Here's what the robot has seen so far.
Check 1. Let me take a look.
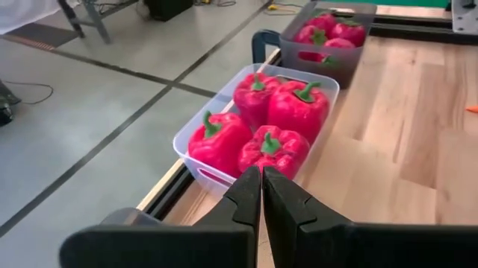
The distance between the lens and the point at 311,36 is 17.2 in.
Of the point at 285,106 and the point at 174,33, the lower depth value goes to the point at 285,106.
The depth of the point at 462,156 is 11.9 in.
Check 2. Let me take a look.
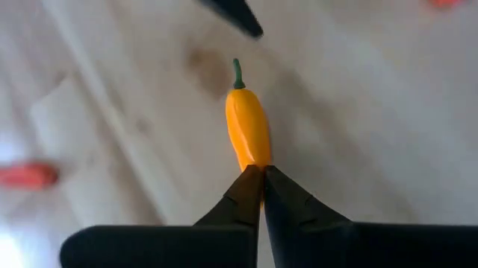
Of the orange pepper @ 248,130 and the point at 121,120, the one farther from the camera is the point at 121,120.
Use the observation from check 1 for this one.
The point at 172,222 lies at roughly 11.3 in from the camera.
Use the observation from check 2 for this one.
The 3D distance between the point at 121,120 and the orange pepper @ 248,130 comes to 3.0 in.
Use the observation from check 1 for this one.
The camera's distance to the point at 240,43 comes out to 100.0 in.
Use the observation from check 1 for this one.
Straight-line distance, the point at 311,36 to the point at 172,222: 15.1 in.
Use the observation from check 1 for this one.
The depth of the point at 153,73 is 91.2 in.
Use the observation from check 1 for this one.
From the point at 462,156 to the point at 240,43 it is 97.2 in.
